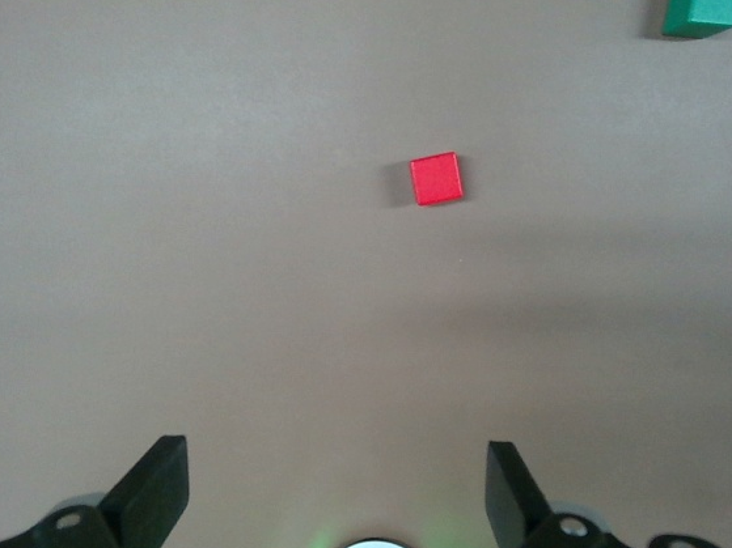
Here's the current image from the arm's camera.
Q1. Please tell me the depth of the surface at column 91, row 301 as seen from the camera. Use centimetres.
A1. 64.7 centimetres

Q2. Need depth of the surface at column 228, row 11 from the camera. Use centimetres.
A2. 57.0 centimetres

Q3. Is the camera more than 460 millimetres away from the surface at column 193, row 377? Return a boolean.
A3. True

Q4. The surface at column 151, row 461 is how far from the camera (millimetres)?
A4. 134 millimetres

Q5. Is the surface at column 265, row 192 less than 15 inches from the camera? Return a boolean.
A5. False

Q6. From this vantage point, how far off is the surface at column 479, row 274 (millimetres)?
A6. 618 millimetres

